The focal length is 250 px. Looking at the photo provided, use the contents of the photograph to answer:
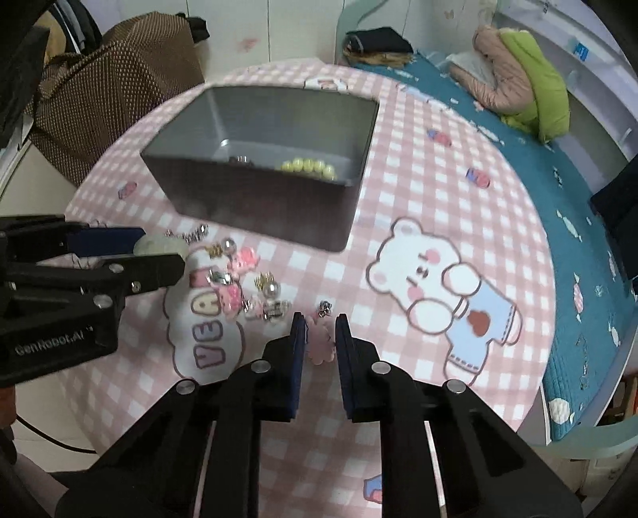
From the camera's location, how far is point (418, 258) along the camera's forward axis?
166 millimetres

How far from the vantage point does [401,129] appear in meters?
0.233

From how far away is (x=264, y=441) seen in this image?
113 millimetres

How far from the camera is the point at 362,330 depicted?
14.4cm

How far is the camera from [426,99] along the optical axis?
0.897 feet

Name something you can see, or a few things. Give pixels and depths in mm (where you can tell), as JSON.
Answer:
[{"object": "teal bed", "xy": [517, 135]}, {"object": "box", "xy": [259, 203], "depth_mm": 137}, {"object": "pink paw charm", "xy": [321, 343], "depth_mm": 136}]

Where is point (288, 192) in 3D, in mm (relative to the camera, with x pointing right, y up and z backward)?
(-15, 34, -121)

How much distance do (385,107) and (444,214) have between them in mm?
167

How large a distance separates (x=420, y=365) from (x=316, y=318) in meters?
0.072

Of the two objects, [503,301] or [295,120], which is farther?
[295,120]

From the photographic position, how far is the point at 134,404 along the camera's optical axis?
112 millimetres

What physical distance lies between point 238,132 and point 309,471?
0.273m

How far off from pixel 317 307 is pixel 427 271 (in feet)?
0.265

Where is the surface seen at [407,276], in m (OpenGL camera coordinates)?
(0.061, -0.012, -0.160)

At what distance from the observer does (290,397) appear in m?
0.063

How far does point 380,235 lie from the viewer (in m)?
0.173

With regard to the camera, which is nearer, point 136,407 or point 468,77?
point 136,407

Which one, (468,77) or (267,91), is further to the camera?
(468,77)
